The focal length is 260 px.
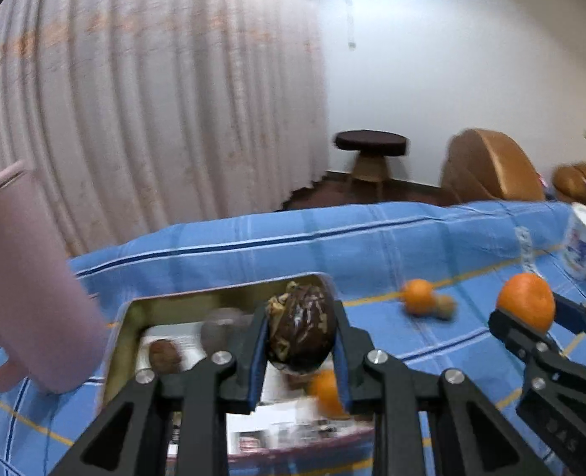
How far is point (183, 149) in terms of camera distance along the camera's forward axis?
97.7 cm

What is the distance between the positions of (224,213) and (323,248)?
1.16 meters

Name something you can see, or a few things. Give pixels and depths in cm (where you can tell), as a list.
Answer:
- small orange (419, 295): 22.4 cm
- blue checked cloth (349, 251): 27.0 cm
- pink cup (18, 285)
- small brownish fruit (445, 306): 21.7 cm
- dark brown fruit (301, 327): 9.1 cm
- open tin box (119, 335): 17.7 cm

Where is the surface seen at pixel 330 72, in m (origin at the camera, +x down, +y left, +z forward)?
(-1.555, -0.343, 2.027)

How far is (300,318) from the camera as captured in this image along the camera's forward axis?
9.3 cm

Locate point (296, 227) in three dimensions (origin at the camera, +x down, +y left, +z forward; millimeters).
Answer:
(-11, -3, 284)

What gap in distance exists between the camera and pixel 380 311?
0.805ft

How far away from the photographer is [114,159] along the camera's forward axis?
687 mm

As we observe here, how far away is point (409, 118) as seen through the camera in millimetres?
2009

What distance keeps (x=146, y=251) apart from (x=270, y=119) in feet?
4.83

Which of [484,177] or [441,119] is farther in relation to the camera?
[441,119]

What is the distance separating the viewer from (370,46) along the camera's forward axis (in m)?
1.77

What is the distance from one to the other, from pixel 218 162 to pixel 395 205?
107.6cm

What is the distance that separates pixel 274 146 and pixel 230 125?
0.53 metres

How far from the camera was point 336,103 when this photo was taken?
2.17m

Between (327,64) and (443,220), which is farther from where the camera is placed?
(327,64)

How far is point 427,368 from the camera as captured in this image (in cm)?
17.9

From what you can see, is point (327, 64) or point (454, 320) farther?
point (327, 64)
